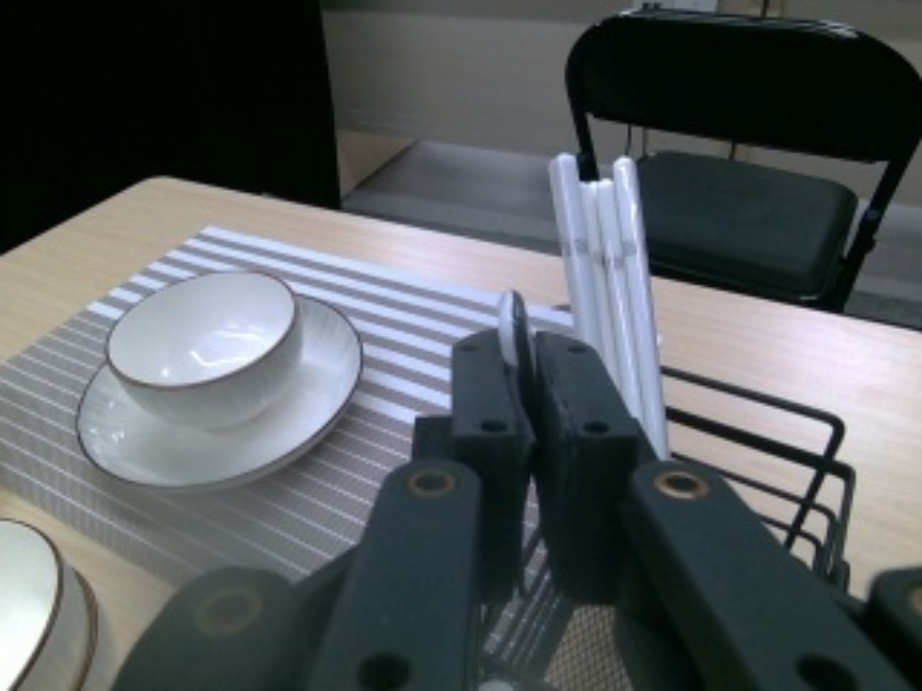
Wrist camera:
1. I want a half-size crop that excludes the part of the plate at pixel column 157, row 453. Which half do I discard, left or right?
left
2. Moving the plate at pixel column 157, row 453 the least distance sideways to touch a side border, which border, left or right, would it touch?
left
